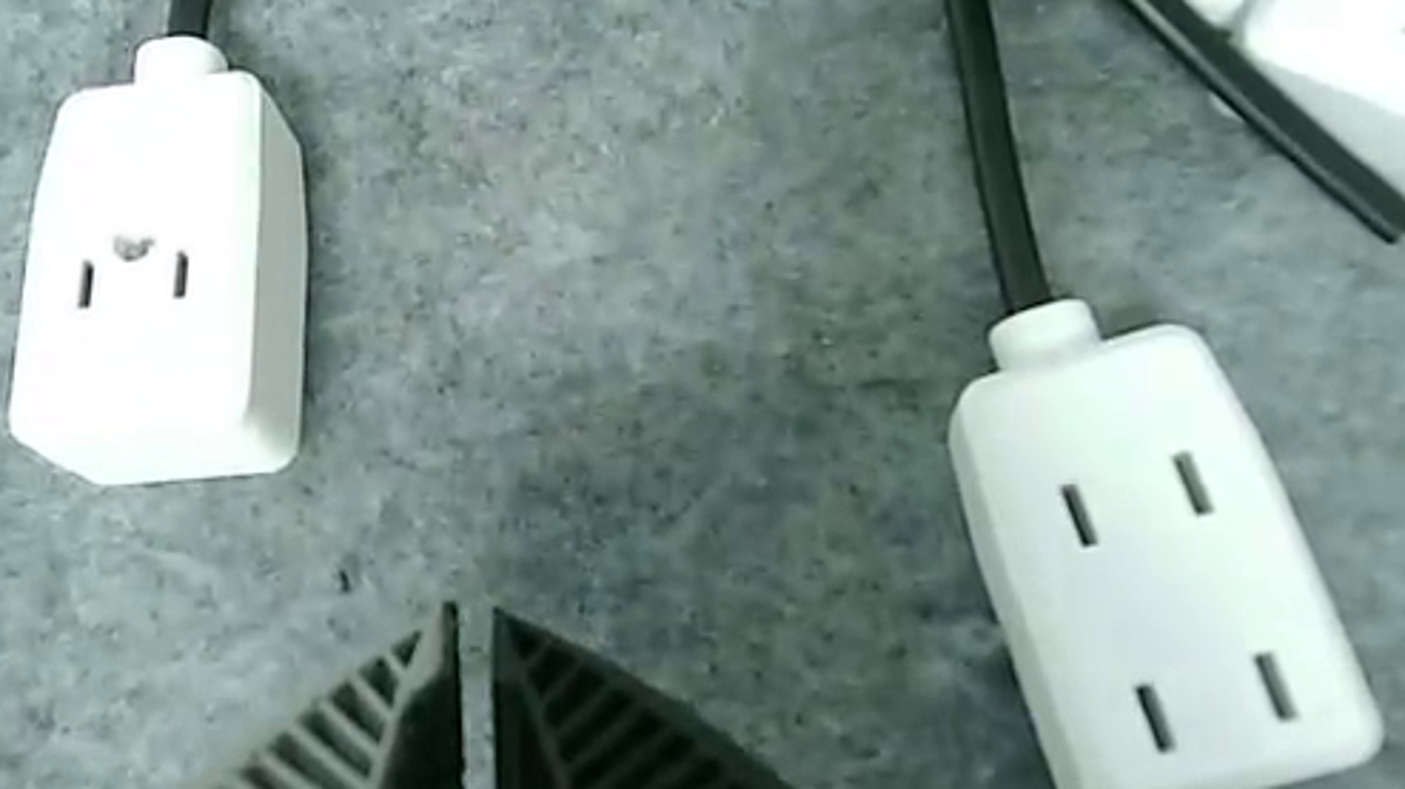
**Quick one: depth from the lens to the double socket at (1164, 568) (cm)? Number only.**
13.3

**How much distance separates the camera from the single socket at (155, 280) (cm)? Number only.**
15.2

